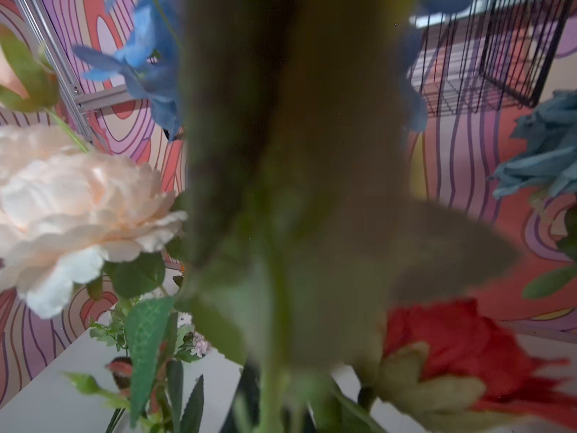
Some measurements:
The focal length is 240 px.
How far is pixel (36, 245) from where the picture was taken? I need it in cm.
~7.6 centimeters
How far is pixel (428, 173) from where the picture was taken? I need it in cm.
~40.8 centimeters
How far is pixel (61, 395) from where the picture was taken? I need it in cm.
~42.5 centimeters
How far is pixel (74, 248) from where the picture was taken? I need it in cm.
~8.0 centimeters
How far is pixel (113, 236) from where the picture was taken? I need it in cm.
~8.6 centimeters
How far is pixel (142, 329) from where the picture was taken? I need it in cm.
~8.3 centimeters
